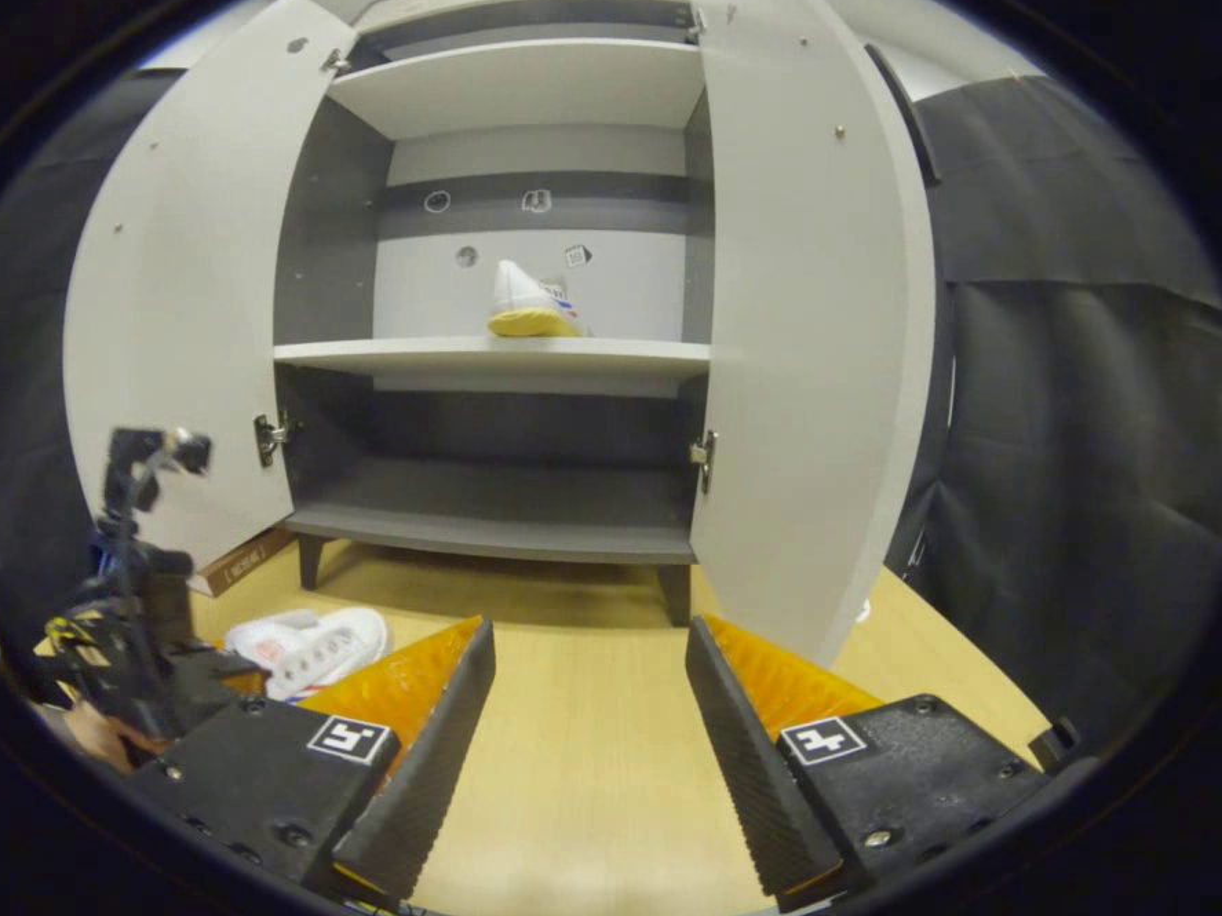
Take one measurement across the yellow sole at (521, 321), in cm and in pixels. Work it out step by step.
Actual span ≈ 7.0 cm
Edges: (489, 321), (568, 323)
Apparent span = sqrt((568 - 489)^2 + (323 - 321)^2) = 79 px
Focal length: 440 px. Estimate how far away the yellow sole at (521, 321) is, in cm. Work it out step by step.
Distance = focal length * actual span / apparent span = 440 * 7.0 / 79 = 39.0 cm
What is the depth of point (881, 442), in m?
0.141
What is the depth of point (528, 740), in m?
0.316
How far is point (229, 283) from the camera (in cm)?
31.0
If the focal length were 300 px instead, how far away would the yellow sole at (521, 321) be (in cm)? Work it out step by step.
Distance = focal length * actual span / apparent span = 300 * 7.0 / 79 = 26.6 cm
